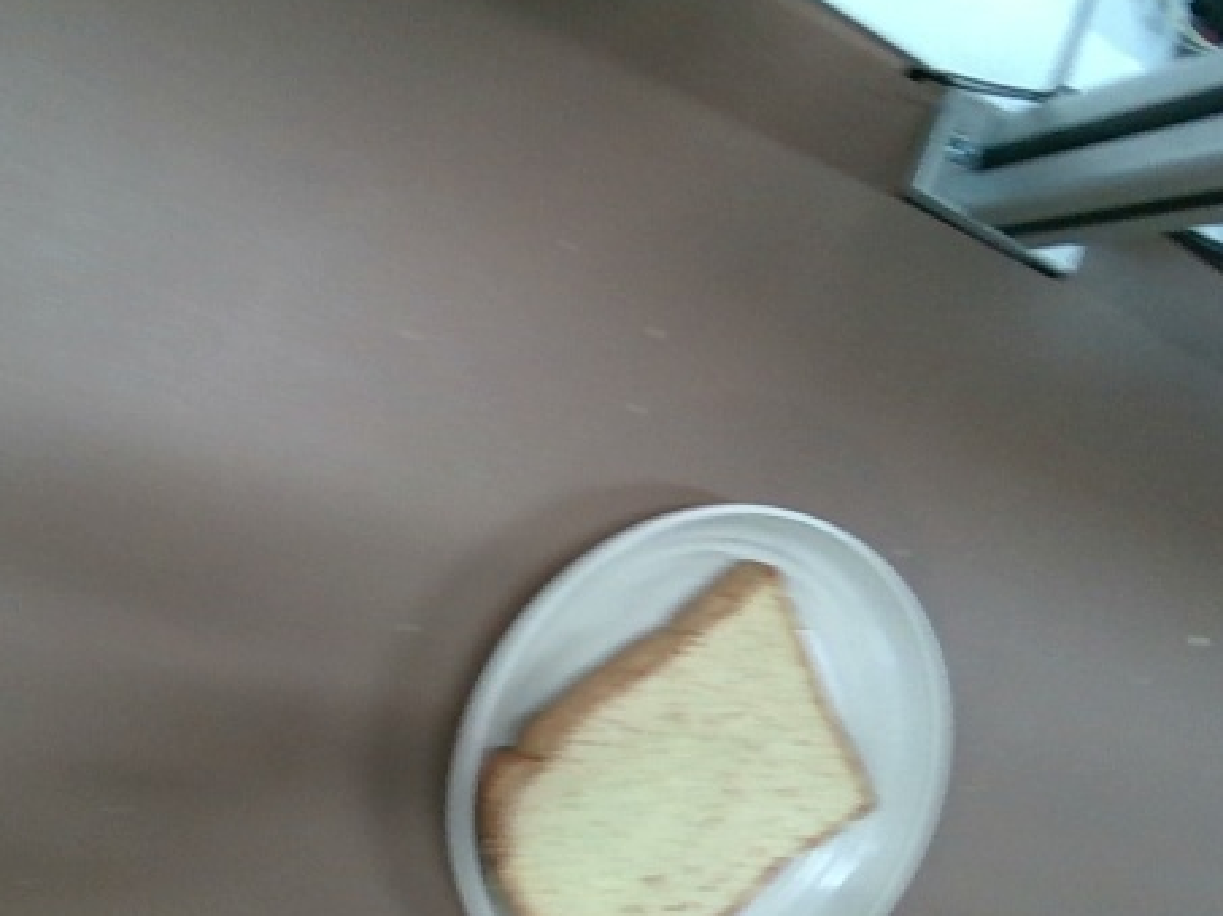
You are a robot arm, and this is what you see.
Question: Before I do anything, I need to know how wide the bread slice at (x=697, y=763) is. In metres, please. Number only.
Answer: 0.137

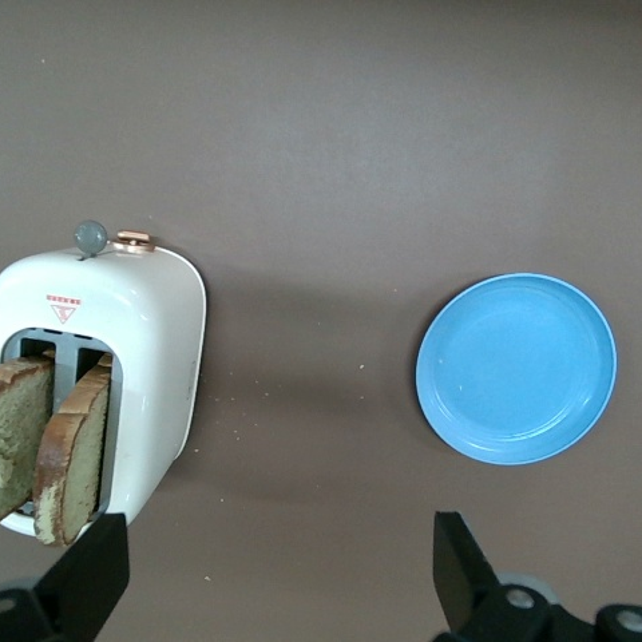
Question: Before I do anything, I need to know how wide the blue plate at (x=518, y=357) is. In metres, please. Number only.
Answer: 0.197

